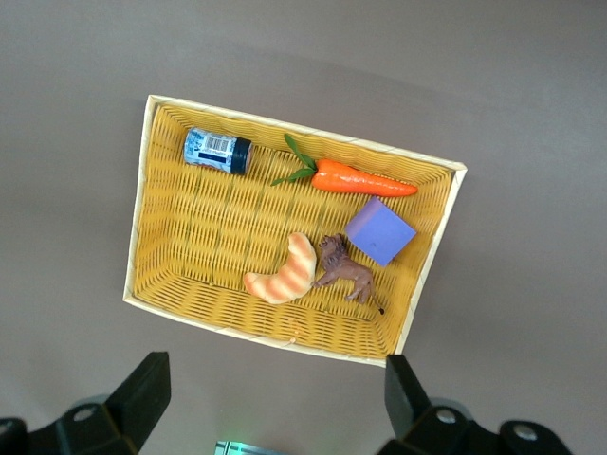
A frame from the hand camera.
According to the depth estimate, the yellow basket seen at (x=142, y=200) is 18.1 inches from the camera.
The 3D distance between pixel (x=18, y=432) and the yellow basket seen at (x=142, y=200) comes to 15.5 inches.
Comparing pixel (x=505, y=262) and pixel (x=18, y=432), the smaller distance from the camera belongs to pixel (x=18, y=432).
